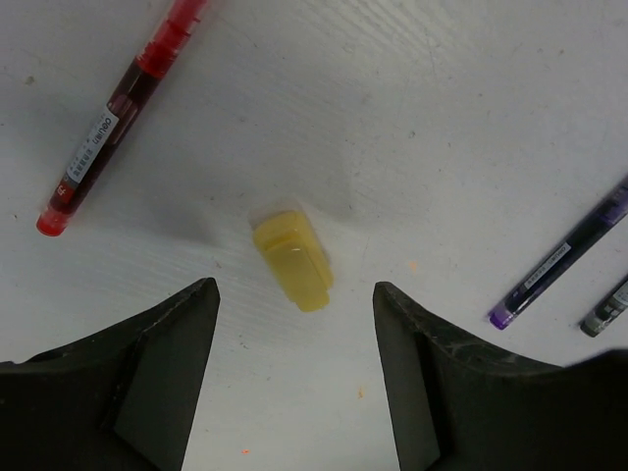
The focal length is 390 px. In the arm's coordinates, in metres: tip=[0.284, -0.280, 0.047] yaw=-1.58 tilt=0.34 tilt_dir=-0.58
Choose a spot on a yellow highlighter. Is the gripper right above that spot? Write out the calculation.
Yellow highlighter: at (287, 240)
Where the gripper would land: (288, 263)
Offset right in the image ≈ 0.000 m
Offset up in the image ≈ 0.011 m
Image right, in the arm's axes = (cos(yaw), sin(yaw)) = (cos(-1.58), sin(-1.58)) = (-0.009, -1.000)
Image up, in the arm's axes = (-sin(yaw), cos(yaw)) = (1.000, -0.009)
Move = offset right × image right + offset up × image up = 0.000 × (-0.009, -1.000) + 0.011 × (1.000, -0.009) = (0.011, 0.000) m
Target = tip + move = (0.284, -0.280) + (0.011, 0.000) = (0.295, -0.280) m
Length of the move = √(0.011² + 0.000²) = 0.011 m
Lined up (within 0.02 m)? 0.011 < 0.02, so yes
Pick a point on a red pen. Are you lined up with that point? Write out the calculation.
Red pen: at (149, 68)
Where the gripper would land: (288, 263)
Offset right in the image ≈ -0.040 m
Offset up in the image ≈ 0.076 m
Image right, in the arm's axes = (cos(yaw), sin(yaw)) = (cos(-1.58), sin(-1.58)) = (-0.009, -1.000)
Image up, in the arm's axes = (-sin(yaw), cos(yaw)) = (1.000, -0.009)
Move = offset right × image right + offset up × image up = -0.040 × (-0.009, -1.000) + 0.076 × (1.000, -0.009) = (0.076, 0.039) m
Target = tip + move = (0.284, -0.280) + (0.076, 0.039) = (0.360, -0.241) m
Length of the move = √(0.076² + 0.039²) = 0.085 m
Lined up (within 0.02 m)? 0.085 ≥ 0.02, so no
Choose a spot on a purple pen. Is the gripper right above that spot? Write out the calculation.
Purple pen: at (611, 210)
Where the gripper would land: (288, 263)
Offset right in the image ≈ 0.153 m
Offset up in the image ≈ 0.008 m
Image right, in the arm's axes = (cos(yaw), sin(yaw)) = (cos(-1.58), sin(-1.58)) = (-0.009, -1.000)
Image up, in the arm's axes = (-sin(yaw), cos(yaw)) = (1.000, -0.009)
Move = offset right × image right + offset up × image up = 0.153 × (-0.009, -1.000) + 0.008 × (1.000, -0.009) = (0.007, -0.153) m
Target = tip + move = (0.284, -0.280) + (0.007, -0.153) = (0.291, -0.433) m
Length of the move = √(0.007² + (-0.153)²) = 0.153 m
Lined up (within 0.02 m)? 0.153 ≥ 0.02, so no
